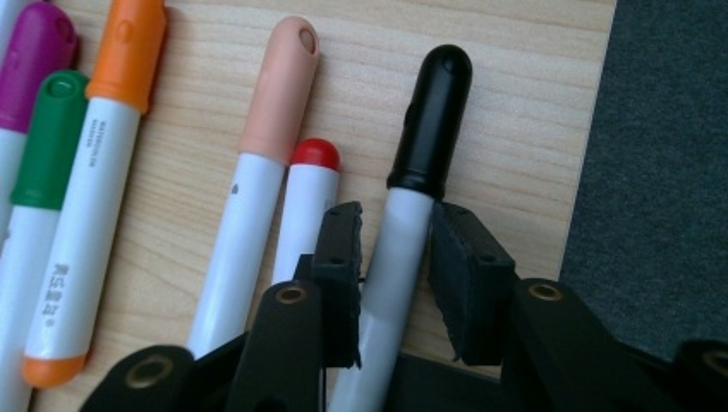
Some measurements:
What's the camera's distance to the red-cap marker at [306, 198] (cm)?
11.2 cm.
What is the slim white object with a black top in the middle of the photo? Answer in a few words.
A marker pen
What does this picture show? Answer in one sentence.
A black gripper is positioned around a black-capped white marker on a light wooden surface, with other colourful markers lying to its left.
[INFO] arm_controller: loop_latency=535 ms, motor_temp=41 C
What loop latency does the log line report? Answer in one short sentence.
The loop latency is 535 ms.
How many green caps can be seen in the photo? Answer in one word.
One
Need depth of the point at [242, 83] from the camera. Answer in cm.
13.2 cm.
